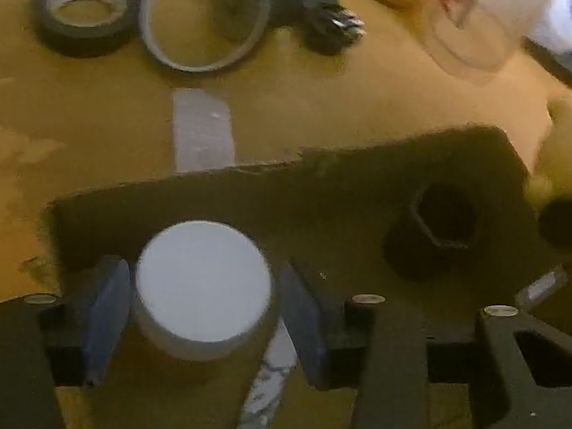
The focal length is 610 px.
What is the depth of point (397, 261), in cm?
30.7
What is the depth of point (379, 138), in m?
0.379
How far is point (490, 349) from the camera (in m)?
0.081
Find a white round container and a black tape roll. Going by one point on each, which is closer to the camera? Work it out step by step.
White round container: at (200, 275), depth ~ 23.2 cm
Black tape roll: at (64, 36), depth ~ 36.9 cm
Compare the depths: 23.2 < 36.9
Answer: white round container
